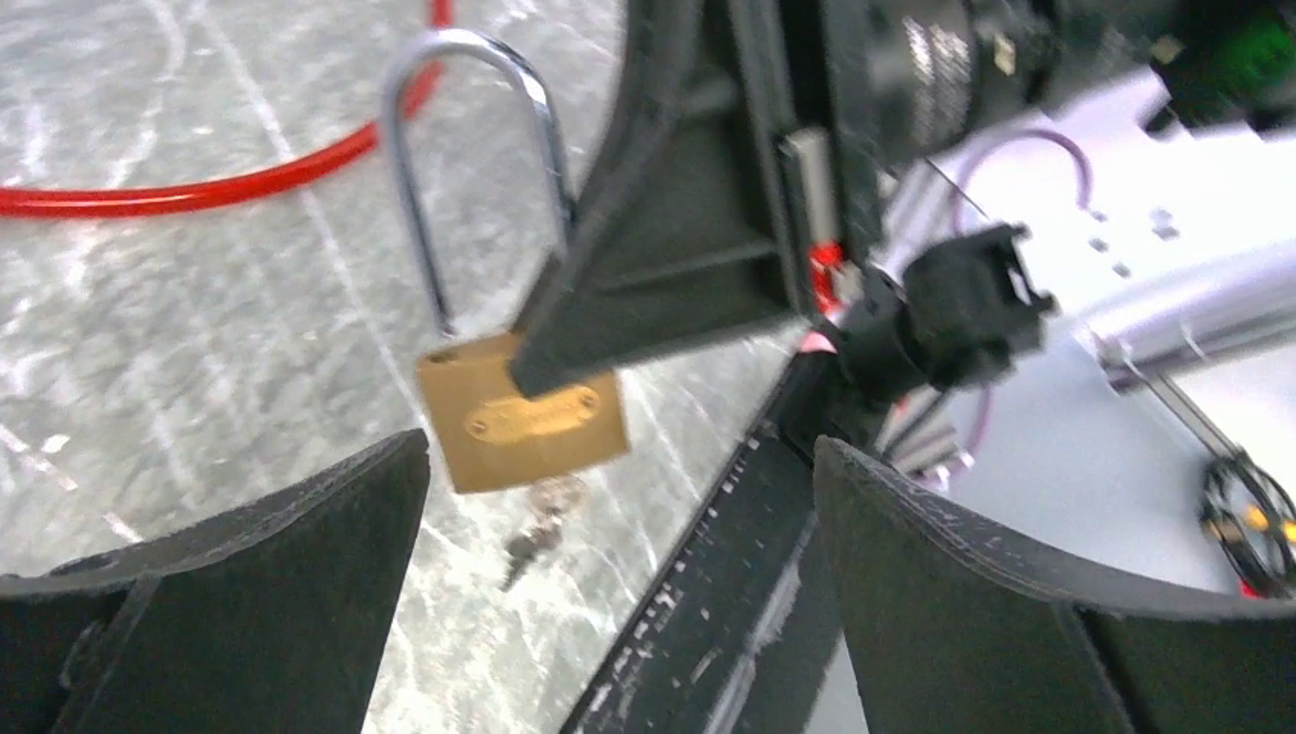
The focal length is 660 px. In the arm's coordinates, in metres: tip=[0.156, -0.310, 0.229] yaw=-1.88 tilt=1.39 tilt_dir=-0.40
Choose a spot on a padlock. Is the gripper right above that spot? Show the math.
Padlock: at (515, 439)
Spot straight below the gripper: (437, 588)
Gap right in the picture ≈ -0.011 m (measured in the arm's xy plane; from this camera angle, the point appears right of the landing spot)
Gap up in the picture ≈ 0.017 m
Picture right, in the arm's axes = (cos(yaw), sin(yaw)) = (cos(-1.88), sin(-1.88)) = (-0.304, -0.953)
Picture up, in the arm's axes = (-sin(yaw), cos(yaw)) = (0.953, -0.304)
Move = gap right × picture right + gap up × picture up = -0.011 × (-0.304, -0.953) + 0.017 × (0.953, -0.304) = (0.020, 0.005) m
Target = tip + move = (0.156, -0.310) + (0.020, 0.005) = (0.176, -0.305) m
Distance to move = √(0.020² + 0.005²) = 0.021 m
Lined up (within 0.02 m)? 0.021 ≥ 0.02, so no
